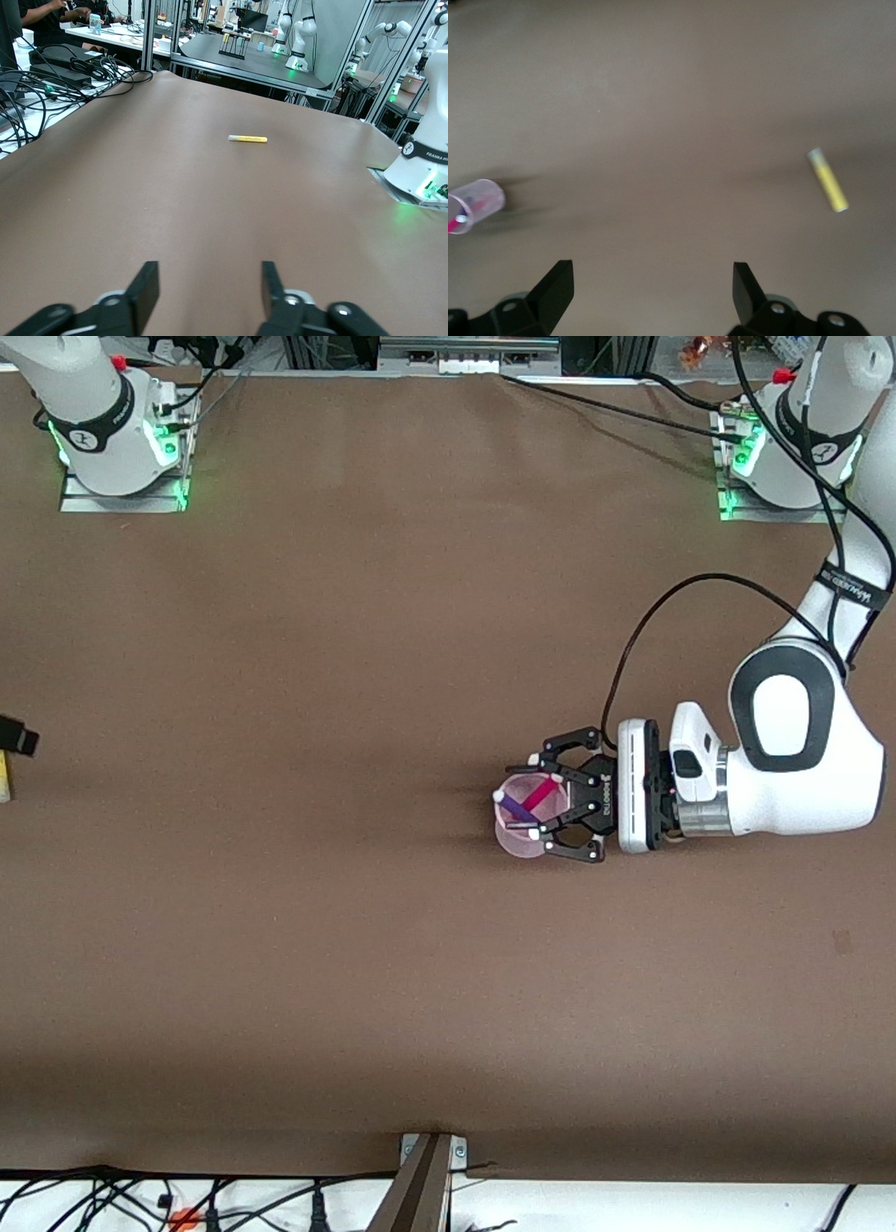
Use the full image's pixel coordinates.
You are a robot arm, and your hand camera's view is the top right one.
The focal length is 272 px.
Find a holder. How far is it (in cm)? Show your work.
Position in the image: (477, 202)
Endpoints: (464, 185), (480, 221)
Apparent size = √((480 - 464)² + (221 - 185)²) = 39 px
Actual size ≈ 8.2 cm
Distance = focal length × actual size / apparent size = 272 × 8.2 / 39 = 57.2 cm
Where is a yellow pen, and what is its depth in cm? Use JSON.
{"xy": [828, 179], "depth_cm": 50.7}
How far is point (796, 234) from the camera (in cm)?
54.6
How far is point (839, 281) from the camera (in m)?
0.559
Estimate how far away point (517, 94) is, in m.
0.552
